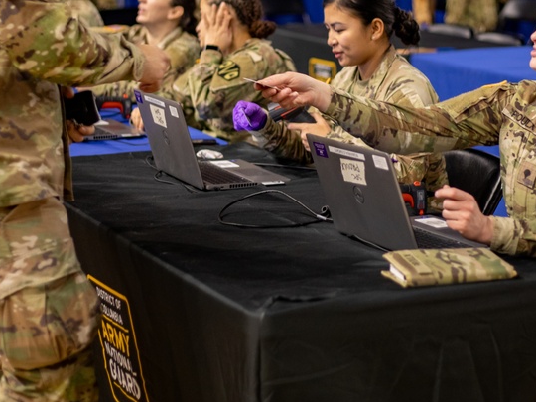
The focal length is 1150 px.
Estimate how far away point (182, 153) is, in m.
3.016
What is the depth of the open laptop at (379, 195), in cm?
232.0
